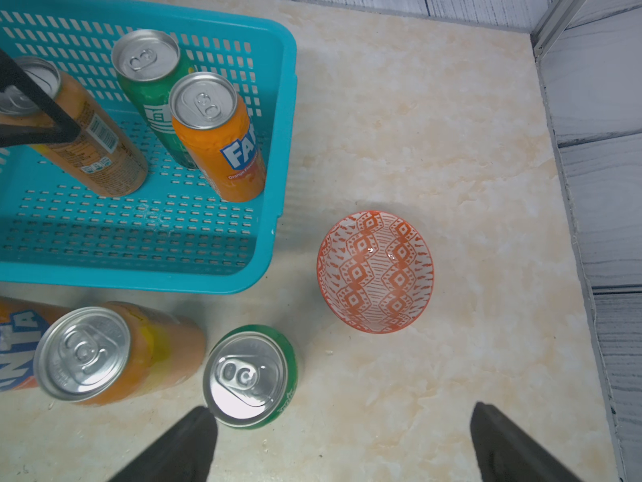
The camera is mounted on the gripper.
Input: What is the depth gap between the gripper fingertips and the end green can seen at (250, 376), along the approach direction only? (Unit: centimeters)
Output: 6.2 cm
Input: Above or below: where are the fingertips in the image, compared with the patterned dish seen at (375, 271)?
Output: below
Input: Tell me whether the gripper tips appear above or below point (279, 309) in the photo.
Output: below
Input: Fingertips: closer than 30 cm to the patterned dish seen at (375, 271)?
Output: yes
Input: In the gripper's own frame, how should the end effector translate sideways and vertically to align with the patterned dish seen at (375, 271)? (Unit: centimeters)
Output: 3.2 cm to the right and 6.4 cm down
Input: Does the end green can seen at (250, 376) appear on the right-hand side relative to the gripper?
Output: no
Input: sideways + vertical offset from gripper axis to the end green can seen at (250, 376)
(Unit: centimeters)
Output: 6.3 cm to the left and 5.6 cm down
